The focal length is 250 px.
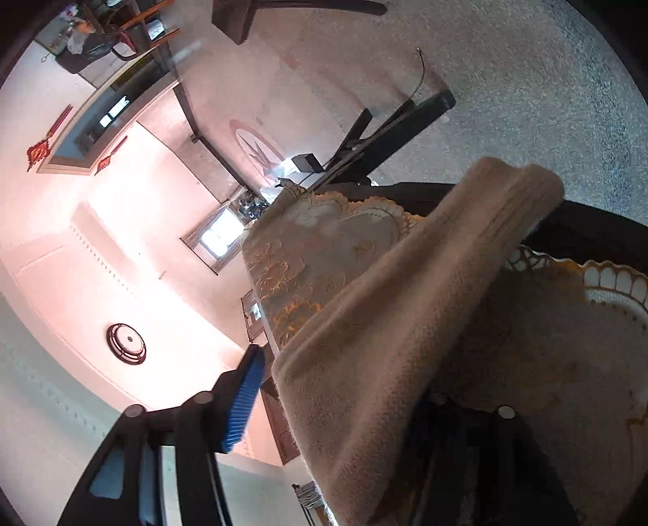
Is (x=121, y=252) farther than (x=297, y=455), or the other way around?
(x=121, y=252)

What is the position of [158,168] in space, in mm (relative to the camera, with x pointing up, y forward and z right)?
(3036, 5107, -4218)

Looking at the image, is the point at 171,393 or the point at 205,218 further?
the point at 205,218

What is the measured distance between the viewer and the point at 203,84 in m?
2.093

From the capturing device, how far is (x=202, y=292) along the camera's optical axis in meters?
6.752

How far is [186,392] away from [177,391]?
21.2cm

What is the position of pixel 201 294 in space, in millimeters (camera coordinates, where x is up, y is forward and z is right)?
(-304, 6764, -3416)

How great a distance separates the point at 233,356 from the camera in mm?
5438

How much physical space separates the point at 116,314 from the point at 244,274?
4.189m

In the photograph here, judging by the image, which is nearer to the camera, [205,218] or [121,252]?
[121,252]

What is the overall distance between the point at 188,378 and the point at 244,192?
4843mm

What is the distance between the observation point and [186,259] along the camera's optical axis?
20.593 feet

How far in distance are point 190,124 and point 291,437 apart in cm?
656.7

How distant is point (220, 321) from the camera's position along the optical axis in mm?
7038

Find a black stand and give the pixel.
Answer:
(397, 130)

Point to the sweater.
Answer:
(405, 304)

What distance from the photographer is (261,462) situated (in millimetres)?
2835

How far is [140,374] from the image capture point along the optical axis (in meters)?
2.954

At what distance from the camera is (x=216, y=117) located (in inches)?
112.92
